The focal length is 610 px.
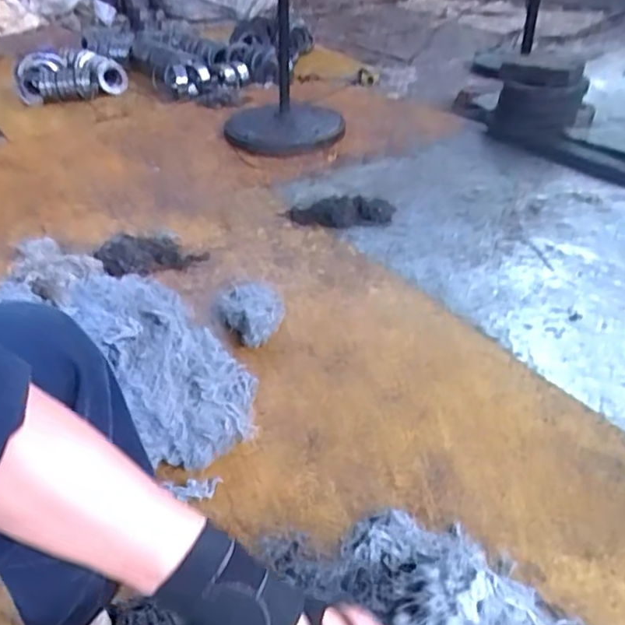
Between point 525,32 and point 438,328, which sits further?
point 525,32

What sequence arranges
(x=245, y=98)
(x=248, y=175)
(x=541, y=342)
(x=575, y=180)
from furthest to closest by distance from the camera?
(x=245, y=98)
(x=248, y=175)
(x=575, y=180)
(x=541, y=342)

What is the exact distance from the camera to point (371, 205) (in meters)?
1.615

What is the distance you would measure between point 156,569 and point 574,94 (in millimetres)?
1936

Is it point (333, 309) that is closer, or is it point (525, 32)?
point (333, 309)

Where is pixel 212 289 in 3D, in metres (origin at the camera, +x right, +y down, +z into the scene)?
(-0.231, -0.053, 1.412)

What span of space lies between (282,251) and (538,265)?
0.584 meters

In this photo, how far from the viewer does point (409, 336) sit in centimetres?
118.9

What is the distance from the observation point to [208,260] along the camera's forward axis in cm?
149.6

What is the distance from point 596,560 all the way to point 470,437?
250mm

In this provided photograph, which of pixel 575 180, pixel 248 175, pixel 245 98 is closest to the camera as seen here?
pixel 575 180

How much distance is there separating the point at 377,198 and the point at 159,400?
0.977 m

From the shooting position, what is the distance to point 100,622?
615 mm

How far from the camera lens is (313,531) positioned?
0.867 metres

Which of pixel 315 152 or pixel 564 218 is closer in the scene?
pixel 564 218

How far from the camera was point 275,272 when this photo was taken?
1.468m

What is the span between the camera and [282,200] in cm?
180.0

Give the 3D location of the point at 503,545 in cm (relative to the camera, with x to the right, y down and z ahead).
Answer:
(26.3, 32.2, 84.1)

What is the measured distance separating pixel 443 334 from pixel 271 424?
1.267 feet

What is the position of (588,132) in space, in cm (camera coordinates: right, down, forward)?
(80.5, -52.1, 189.9)

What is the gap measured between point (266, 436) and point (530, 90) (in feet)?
4.910

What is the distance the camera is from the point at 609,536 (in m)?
0.830

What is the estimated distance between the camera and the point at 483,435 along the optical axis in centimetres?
98.9
